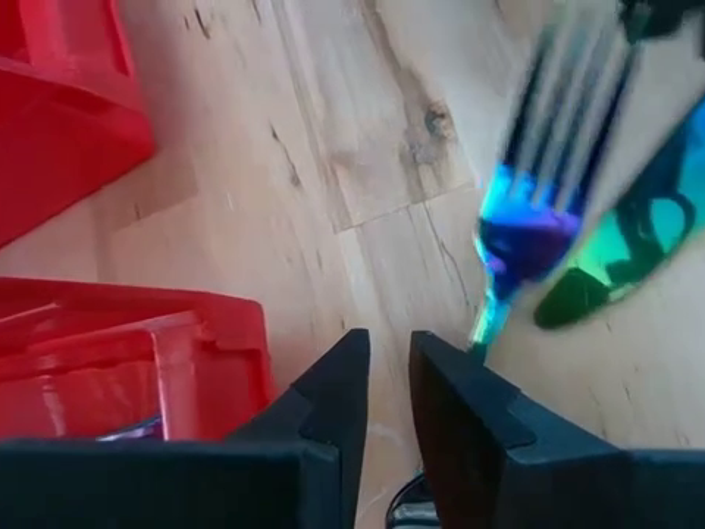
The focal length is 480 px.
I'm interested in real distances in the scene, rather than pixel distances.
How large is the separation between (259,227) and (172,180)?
44 millimetres

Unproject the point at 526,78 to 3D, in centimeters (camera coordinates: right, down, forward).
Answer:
(4.9, -5.2, 13.4)

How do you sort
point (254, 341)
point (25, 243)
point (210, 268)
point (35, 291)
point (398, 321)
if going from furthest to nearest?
point (25, 243) → point (210, 268) → point (398, 321) → point (254, 341) → point (35, 291)

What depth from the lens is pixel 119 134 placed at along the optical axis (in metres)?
0.156

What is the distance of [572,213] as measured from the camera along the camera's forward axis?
0.126m

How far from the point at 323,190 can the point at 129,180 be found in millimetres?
84

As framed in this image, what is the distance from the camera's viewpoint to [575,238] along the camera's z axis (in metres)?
0.125

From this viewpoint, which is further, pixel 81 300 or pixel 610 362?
pixel 610 362

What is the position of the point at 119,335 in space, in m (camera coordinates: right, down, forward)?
(-0.057, 0.017, 0.114)

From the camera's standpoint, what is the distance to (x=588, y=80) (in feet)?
0.423

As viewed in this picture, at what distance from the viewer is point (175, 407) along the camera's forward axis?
97mm

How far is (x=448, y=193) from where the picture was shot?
13.8 cm

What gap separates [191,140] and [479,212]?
10.9 centimetres

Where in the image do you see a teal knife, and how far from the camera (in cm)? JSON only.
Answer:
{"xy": [636, 221], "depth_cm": 12.0}

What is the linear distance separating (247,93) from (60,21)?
0.191 ft

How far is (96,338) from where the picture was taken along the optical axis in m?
0.116

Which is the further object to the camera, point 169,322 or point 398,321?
point 398,321

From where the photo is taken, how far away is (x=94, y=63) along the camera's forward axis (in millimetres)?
137

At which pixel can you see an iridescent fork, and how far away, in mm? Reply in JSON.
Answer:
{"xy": [529, 221], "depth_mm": 129}
